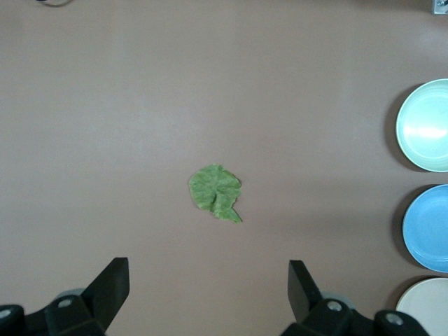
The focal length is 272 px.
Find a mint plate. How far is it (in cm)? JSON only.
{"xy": [424, 125], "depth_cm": 59.1}
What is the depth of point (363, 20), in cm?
59.2
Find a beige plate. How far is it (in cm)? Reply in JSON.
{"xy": [424, 305], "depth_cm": 61.4}
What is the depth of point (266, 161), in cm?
61.8
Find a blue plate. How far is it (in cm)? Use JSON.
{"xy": [428, 228], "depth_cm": 60.3}
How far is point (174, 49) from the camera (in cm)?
60.9
